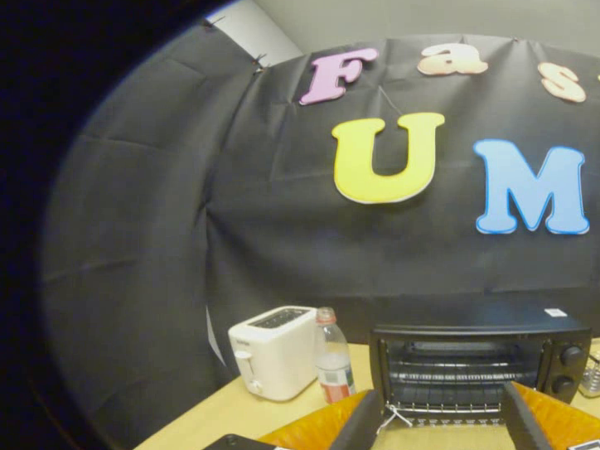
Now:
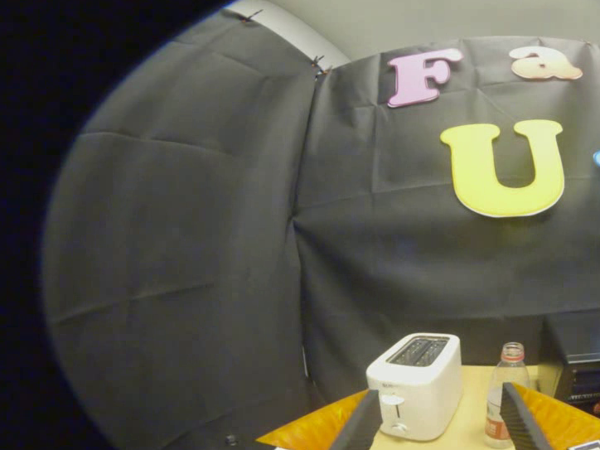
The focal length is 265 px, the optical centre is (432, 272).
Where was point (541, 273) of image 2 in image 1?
[407, 256]
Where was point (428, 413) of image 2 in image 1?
[278, 371]
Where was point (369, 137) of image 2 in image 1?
[277, 132]
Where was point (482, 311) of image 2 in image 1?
[352, 290]
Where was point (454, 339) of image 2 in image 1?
[313, 311]
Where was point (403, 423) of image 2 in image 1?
[257, 380]
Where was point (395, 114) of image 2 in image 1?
[303, 111]
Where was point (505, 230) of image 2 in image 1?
[381, 217]
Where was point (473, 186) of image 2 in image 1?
[350, 175]
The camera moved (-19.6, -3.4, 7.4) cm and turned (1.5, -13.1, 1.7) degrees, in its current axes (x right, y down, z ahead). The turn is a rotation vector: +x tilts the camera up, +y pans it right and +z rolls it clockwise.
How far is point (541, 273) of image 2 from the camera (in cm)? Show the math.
In image 1: (407, 256)
Lens distortion: too large to triangulate
Depth ≈ 67.1 cm
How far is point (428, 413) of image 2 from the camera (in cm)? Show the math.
In image 1: (278, 371)
Lens distortion: too large to triangulate
Depth ≈ 39.2 cm
